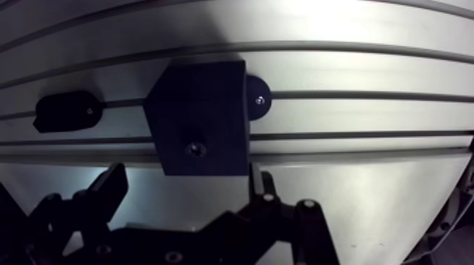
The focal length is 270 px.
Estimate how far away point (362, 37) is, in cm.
21.0
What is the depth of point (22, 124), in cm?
30.4
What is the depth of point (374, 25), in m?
0.202
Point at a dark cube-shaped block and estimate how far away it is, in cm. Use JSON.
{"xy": [195, 106], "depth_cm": 19.1}
